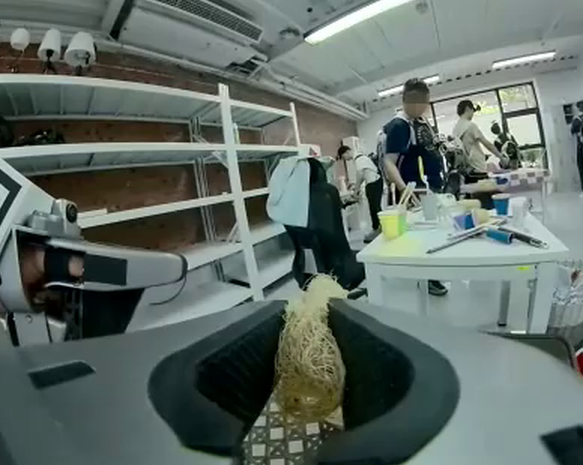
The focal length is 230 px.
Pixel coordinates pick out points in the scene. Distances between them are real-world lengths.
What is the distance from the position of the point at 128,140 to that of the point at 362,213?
139.30 inches

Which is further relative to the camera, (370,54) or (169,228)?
(370,54)

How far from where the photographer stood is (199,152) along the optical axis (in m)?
1.752

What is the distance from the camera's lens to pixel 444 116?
4012 millimetres

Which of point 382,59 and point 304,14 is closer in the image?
point 304,14

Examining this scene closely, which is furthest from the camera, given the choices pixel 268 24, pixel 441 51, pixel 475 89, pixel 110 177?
pixel 475 89

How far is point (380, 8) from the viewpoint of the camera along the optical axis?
129.6 centimetres

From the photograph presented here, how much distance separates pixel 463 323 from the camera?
1.197 metres

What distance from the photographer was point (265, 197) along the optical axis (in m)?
2.939

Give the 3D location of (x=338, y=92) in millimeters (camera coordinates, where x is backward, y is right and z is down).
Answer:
(-3803, 912, -2728)

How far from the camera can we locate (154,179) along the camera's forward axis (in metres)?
1.917

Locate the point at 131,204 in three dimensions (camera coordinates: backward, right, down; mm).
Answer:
(-1786, -1411, -193)

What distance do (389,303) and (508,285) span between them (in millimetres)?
865

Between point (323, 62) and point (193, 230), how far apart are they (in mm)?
3115

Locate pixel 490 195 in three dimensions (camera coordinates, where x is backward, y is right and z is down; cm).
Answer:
(-80.3, 89.9, -12.9)

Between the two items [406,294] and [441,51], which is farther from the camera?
[441,51]

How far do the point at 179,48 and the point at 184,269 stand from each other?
261.8 centimetres

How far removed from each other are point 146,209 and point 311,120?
3.425 metres

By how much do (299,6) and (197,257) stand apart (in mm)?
2660

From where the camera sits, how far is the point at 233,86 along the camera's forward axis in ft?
8.247

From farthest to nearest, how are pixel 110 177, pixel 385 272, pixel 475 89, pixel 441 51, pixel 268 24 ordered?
pixel 475 89 > pixel 441 51 > pixel 268 24 > pixel 110 177 > pixel 385 272

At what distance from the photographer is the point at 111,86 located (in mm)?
1079

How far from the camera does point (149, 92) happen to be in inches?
50.67
